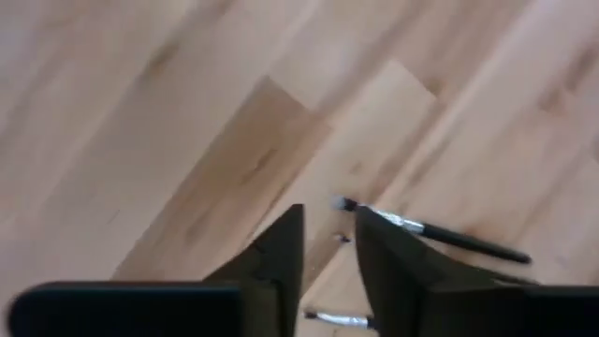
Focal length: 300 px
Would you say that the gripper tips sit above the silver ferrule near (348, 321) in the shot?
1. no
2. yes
2

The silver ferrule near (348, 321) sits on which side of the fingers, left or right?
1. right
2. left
1

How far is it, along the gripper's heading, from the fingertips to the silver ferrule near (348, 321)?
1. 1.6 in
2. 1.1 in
1

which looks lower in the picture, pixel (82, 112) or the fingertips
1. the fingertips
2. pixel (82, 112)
1

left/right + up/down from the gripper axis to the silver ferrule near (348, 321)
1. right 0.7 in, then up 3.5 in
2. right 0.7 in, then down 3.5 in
2

